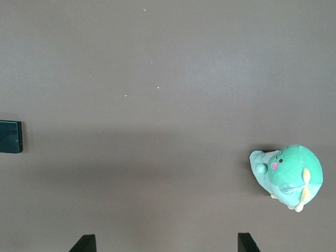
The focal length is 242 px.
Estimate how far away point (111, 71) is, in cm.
58.1
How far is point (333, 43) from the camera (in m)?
0.553
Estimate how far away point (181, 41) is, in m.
0.561
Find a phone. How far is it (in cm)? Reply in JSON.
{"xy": [5, 136], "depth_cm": 60.6}
